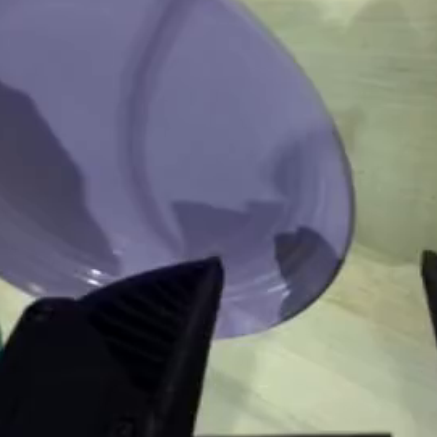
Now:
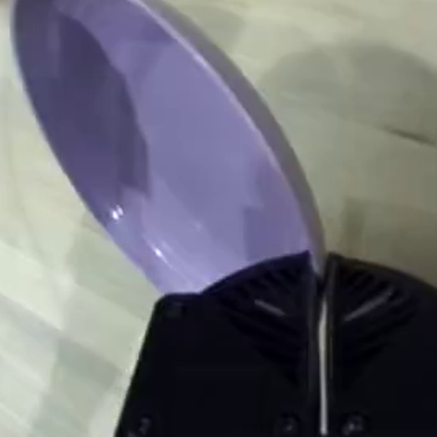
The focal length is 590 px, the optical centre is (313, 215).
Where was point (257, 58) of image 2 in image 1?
[336, 47]
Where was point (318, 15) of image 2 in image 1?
out of view
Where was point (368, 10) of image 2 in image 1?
out of view
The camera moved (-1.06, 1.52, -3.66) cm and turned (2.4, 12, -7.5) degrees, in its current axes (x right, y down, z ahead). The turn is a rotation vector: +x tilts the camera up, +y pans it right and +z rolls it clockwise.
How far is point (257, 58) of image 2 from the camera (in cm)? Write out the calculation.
Same point in image 1: (336, 47)
Lens distortion: small
With the camera's turn undone = (336, 47) rotated by (-2.4, -12, 7.5) degrees = (233, 68)
Parallax in x = 233 - 257 = -24 px
Pixels from centre = 233 - 313 = -80 px
Depth = (focal length · move right - pixels from centre · move ahead) / parallax = (590 · (-1.06) - (-80) · (-3.66)) / (-24) = (-625.4 - 292.8) / (-24) = -918.2 / (-24) = 38.3 cm
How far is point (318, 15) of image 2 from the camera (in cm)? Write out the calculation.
Same point in image 1: out of view, so can't triangulate
Depth ≈ 36.3 cm
